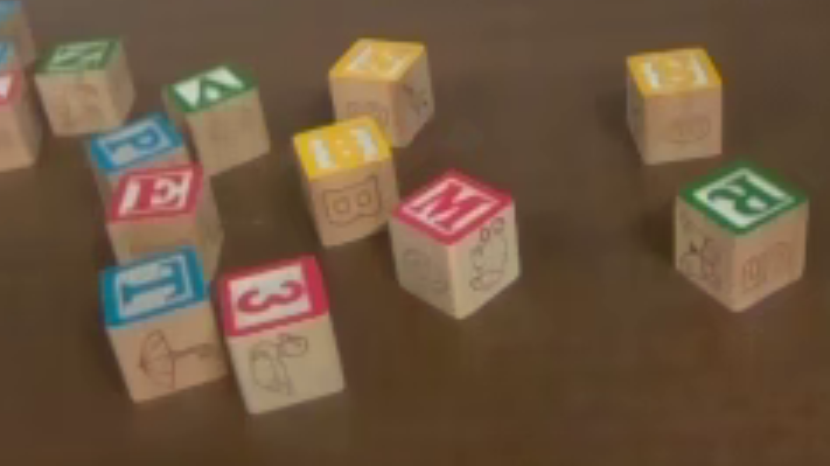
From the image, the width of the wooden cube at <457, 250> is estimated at 4.6 cm.
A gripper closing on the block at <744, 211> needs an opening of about 4.7 cm.
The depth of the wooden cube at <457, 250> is 35.2 cm.
